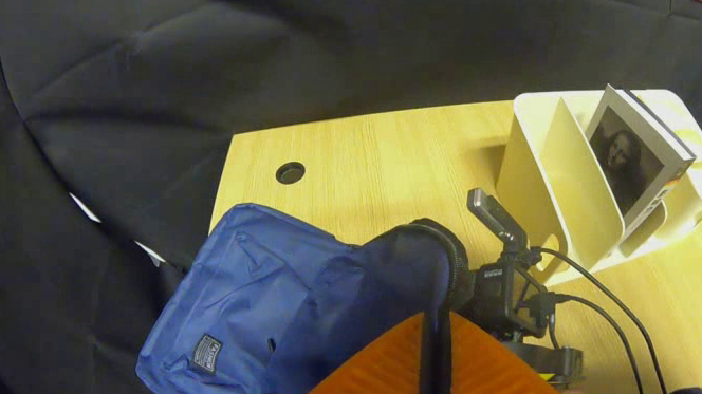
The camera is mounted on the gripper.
The blue schoolbag located at (248,311) to point (524,211), how far? Roughly is fine.
15 inches
How much is the distance from the table located at (387,163) to point (569,63)? Roughly is fine.
18 inches
What is the depth value of the table located at (387,163)? Roughly is fine.
24 inches
is the blue schoolbag located at (248,311) nearer to camera compared to point (456,25)
Yes or no?
yes
Tell me the distance from the camera to point (648,183). Roughly is fine.
12 inches
